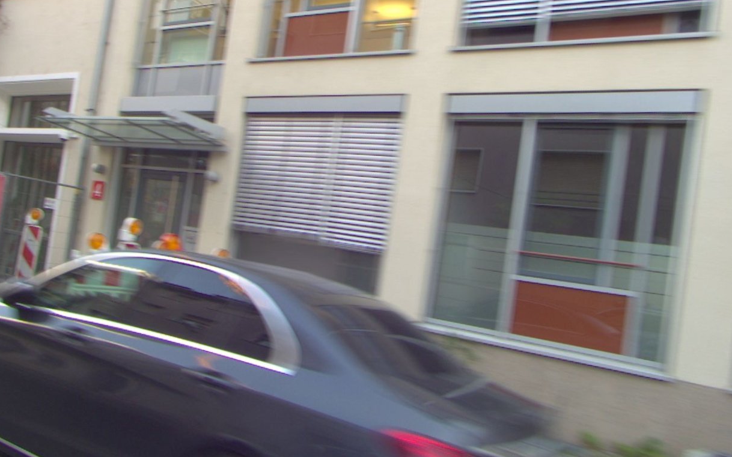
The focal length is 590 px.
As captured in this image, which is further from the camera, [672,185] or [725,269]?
[672,185]

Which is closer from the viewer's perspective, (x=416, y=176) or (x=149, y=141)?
(x=416, y=176)

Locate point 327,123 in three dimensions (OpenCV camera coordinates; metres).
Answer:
(-0.52, -1.36, 7.95)

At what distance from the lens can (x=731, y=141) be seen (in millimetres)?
5701

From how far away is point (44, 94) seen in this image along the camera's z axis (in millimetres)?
11608

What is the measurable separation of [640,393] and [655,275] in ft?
3.70

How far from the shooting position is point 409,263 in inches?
279

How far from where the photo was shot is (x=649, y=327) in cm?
604

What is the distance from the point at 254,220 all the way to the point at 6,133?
6.34 metres

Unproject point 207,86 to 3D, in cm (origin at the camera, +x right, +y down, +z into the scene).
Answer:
(-252, -215, 924)

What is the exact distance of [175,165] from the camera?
446 inches

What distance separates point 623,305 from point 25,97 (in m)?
11.8

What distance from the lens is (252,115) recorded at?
851 centimetres

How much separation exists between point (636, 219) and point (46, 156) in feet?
38.0

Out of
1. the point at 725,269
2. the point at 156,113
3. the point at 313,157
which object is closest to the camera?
the point at 725,269

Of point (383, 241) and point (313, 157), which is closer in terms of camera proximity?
point (383, 241)

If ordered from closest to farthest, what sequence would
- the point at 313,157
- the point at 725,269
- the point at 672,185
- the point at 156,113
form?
the point at 725,269 < the point at 313,157 < the point at 156,113 < the point at 672,185

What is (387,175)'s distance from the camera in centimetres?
742

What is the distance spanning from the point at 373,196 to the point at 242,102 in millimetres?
2569

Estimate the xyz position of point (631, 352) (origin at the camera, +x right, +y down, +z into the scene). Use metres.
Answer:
(2.63, 1.19, 6.03)

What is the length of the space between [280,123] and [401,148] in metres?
1.98

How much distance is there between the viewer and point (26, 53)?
38.0 feet

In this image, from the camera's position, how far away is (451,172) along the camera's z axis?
7.24 m
